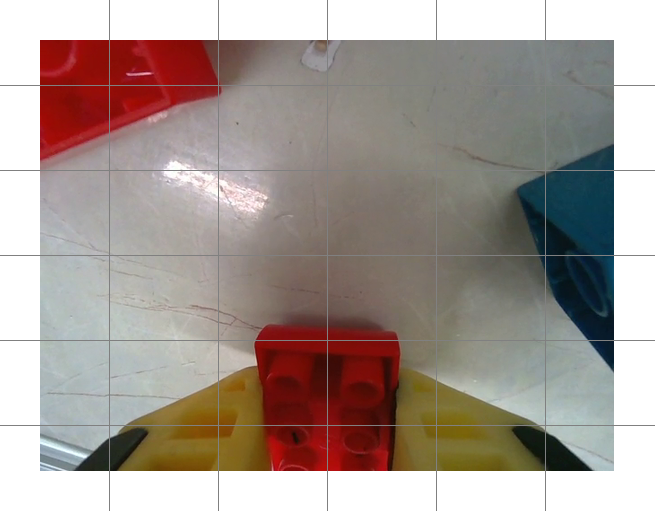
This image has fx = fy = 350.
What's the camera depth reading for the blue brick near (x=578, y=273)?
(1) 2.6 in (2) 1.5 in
1
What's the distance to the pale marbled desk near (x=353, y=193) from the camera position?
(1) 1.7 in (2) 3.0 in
2
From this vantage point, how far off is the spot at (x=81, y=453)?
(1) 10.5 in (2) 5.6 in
2
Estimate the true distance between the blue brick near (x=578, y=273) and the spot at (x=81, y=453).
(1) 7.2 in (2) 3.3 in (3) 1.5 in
1
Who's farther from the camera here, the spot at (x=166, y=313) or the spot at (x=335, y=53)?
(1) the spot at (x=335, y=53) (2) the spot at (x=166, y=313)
2
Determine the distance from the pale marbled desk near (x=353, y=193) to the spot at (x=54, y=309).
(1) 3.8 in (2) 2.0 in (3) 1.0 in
1
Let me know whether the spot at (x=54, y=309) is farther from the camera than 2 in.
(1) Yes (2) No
1
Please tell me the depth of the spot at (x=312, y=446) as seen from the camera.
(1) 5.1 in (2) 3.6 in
2
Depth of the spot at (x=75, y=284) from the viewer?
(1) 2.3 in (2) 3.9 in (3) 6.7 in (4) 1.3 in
2
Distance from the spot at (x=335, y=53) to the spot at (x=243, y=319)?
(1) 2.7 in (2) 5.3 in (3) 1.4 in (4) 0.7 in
1
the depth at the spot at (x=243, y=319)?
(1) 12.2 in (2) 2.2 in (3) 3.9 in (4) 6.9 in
3
